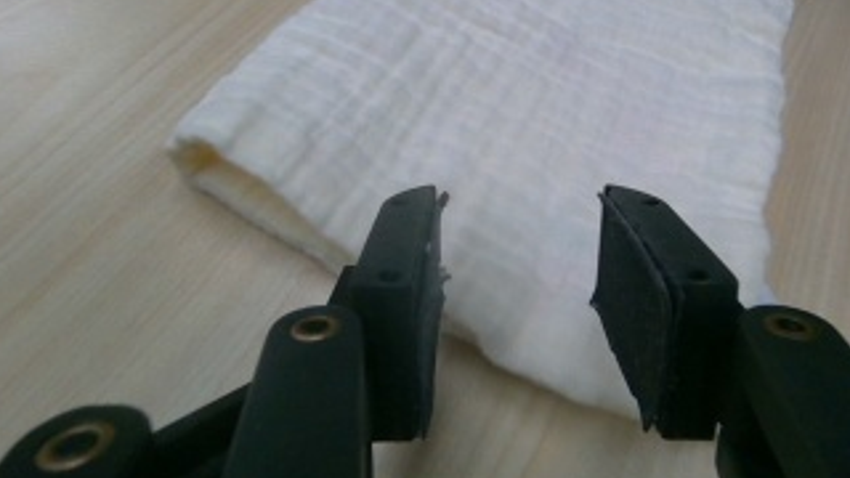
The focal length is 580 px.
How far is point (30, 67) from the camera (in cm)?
16.0
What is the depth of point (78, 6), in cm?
17.4
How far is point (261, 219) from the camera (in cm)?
14.6
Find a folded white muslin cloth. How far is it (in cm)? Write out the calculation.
Pixel: (540, 78)
Edges: (245, 58), (775, 155)
Span in the image = √((775 - 245)² + (155 - 58)²) = 539 px
Actual span ≈ 16.6 cm
Distance from the camera = focal length · actual span / span in the image = 580 · 16.6 / 539 = 17.9 cm
